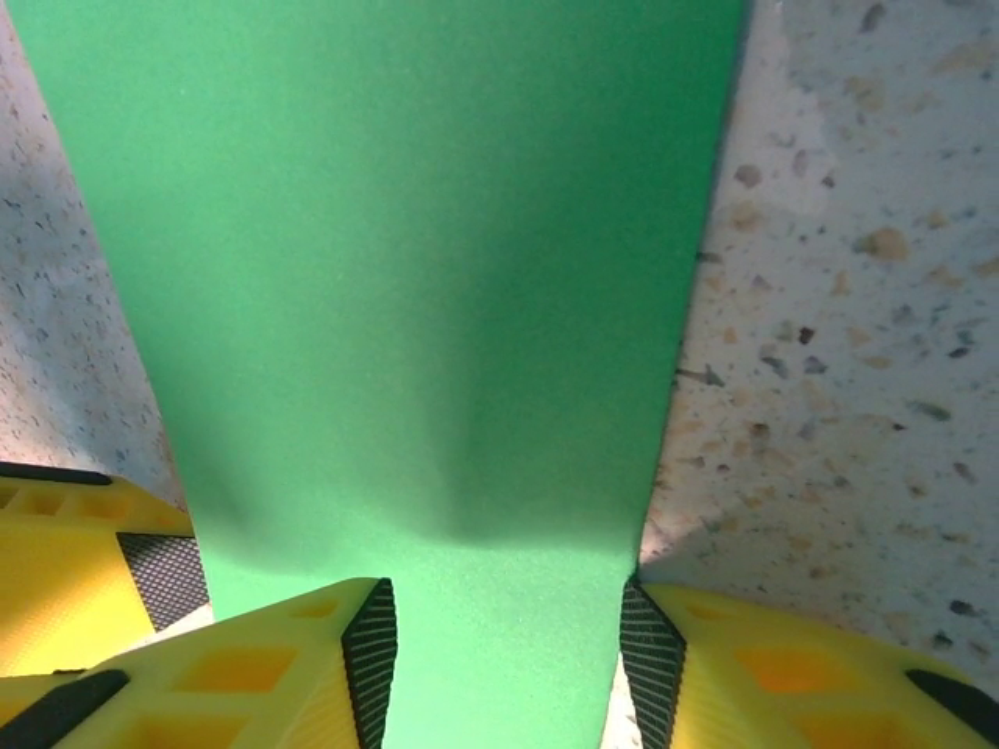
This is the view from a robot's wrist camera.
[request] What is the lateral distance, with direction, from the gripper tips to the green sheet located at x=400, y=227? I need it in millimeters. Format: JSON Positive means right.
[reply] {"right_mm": -15}
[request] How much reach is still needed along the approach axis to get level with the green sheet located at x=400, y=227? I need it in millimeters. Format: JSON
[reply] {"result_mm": 15}
